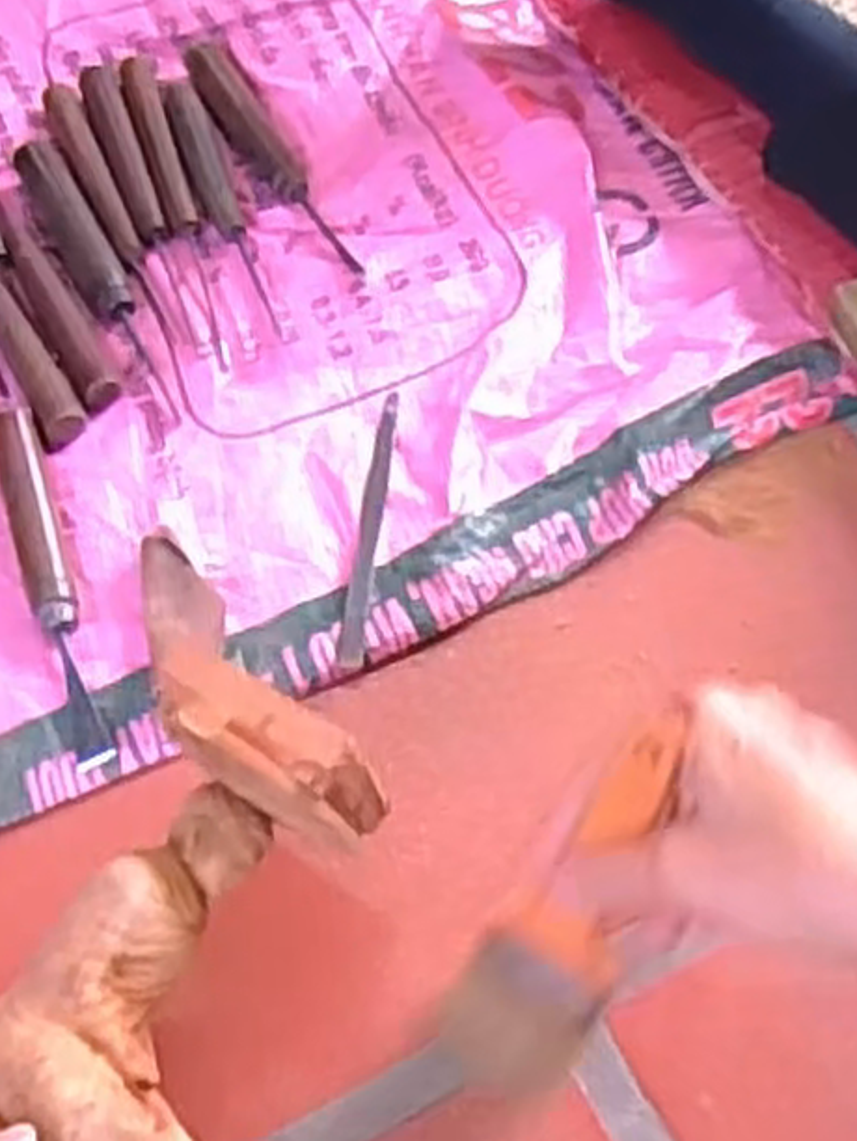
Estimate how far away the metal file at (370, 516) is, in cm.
62.0
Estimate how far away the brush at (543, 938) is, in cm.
45.8
